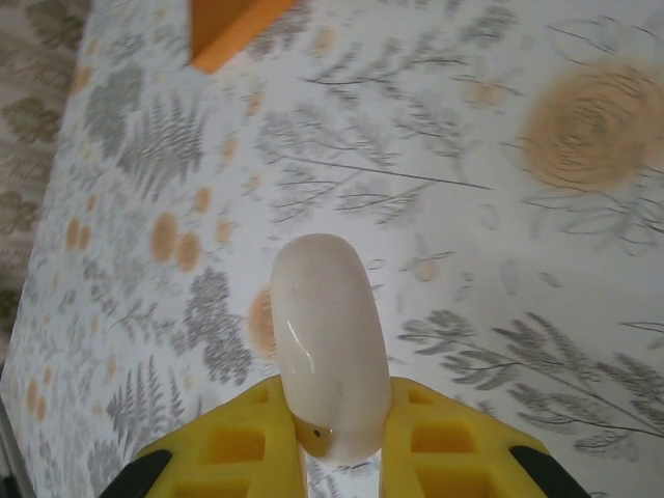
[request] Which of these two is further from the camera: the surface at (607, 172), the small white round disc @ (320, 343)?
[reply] the surface at (607, 172)
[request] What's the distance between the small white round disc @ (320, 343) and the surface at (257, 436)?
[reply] 1.9 centimeters
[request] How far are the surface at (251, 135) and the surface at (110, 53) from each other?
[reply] 32.1 centimeters
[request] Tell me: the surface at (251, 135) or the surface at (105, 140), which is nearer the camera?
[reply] the surface at (251, 135)
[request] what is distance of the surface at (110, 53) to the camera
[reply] 46.2 centimeters
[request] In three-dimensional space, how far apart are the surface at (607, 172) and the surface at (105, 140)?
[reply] 46.3 centimeters
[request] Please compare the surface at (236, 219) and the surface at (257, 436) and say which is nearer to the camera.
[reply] the surface at (257, 436)
